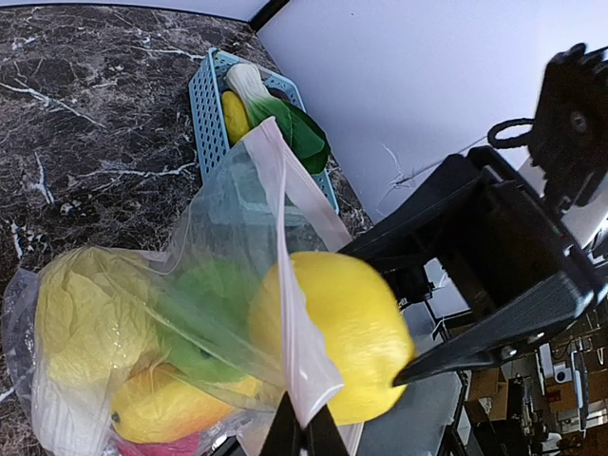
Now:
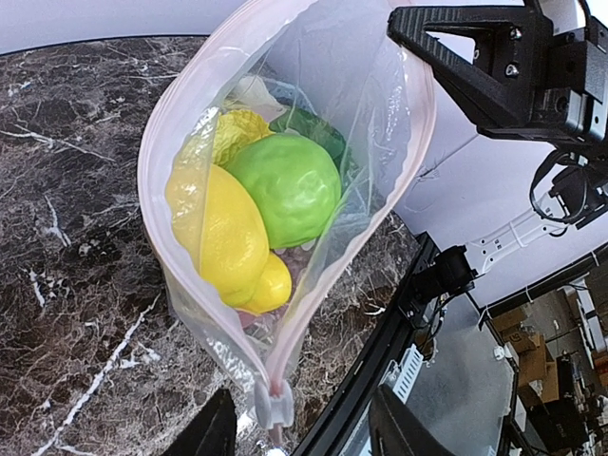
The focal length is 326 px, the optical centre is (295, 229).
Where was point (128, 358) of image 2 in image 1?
hidden
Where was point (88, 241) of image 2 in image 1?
[70, 201]
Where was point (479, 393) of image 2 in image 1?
[424, 400]
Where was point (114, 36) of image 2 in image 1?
[122, 4]
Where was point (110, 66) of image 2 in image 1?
[114, 33]
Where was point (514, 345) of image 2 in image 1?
hidden
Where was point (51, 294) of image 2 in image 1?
[29, 248]
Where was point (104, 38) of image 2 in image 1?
[111, 4]
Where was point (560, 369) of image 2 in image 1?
[510, 390]
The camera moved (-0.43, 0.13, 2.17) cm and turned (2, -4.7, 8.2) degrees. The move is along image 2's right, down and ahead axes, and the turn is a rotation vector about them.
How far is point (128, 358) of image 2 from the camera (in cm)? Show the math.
Match in image 1: hidden, so can't triangulate
Estimated depth ≈ 27.9 cm
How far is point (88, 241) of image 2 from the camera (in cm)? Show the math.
Match in image 1: (70, 201)
Lens distortion: too large to triangulate
Estimated depth ≈ 30.8 cm
